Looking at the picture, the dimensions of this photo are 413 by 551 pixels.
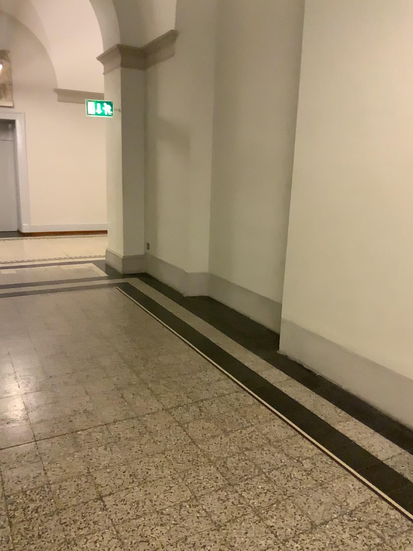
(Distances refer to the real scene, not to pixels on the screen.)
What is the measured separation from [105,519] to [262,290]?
293 centimetres

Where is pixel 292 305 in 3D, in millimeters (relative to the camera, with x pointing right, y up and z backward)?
(743, -309, -3906)

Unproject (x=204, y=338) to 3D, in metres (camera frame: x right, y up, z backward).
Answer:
(-0.01, -0.63, -4.18)

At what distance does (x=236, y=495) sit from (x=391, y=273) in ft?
5.32

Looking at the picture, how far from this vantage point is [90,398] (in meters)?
3.05

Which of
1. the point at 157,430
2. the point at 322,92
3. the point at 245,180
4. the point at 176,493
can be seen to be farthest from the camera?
the point at 245,180

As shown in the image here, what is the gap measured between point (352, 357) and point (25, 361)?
2478 millimetres

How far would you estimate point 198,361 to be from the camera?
12.1 ft

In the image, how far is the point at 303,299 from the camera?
3752 millimetres

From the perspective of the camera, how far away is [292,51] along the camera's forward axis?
393cm

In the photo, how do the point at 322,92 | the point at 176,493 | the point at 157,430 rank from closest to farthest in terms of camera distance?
the point at 176,493, the point at 157,430, the point at 322,92

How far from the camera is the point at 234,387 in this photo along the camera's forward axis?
3.30 m

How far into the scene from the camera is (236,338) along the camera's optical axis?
4219 millimetres

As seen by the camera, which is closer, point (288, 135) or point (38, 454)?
point (38, 454)

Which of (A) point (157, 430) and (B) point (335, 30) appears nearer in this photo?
(A) point (157, 430)

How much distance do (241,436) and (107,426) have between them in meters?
0.80

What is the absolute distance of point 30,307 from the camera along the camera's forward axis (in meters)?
4.87

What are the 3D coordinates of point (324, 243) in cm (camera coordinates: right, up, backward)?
(90, 20, -343)

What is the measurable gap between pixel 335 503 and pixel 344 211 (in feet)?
6.19

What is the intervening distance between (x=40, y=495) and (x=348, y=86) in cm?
303

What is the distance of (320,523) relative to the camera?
6.74 ft

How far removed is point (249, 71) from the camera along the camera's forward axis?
14.8 feet

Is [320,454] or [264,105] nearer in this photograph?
[320,454]
